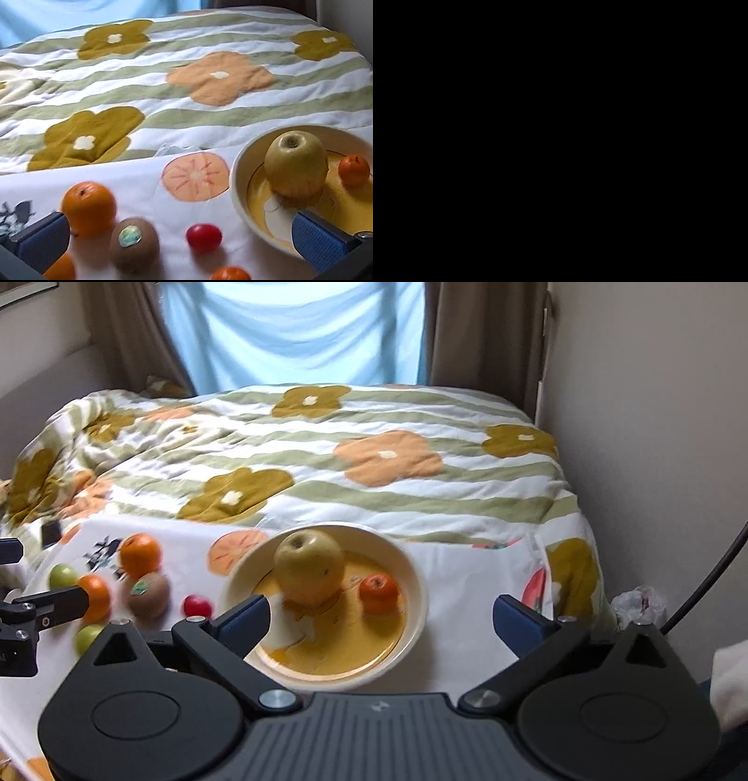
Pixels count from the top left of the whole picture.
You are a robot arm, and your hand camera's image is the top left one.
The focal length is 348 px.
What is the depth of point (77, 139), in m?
0.801
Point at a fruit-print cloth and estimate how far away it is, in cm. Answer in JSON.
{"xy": [139, 186], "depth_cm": 41.3}
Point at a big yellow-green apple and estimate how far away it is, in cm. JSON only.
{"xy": [295, 164], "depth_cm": 34.0}
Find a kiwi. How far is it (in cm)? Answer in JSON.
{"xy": [134, 244], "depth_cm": 30.7}
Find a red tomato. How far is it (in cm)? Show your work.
Position in the image: (203, 238)
Edge pixels: (189, 246), (220, 230)
Apparent size = √((220 - 189)² + (246 - 230)²) = 35 px
True size ≈ 3.4 cm
Depth = focal length × true size / apparent size = 348 × 3.4 / 35 = 33.8 cm
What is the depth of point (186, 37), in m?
1.152
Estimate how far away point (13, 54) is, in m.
1.194
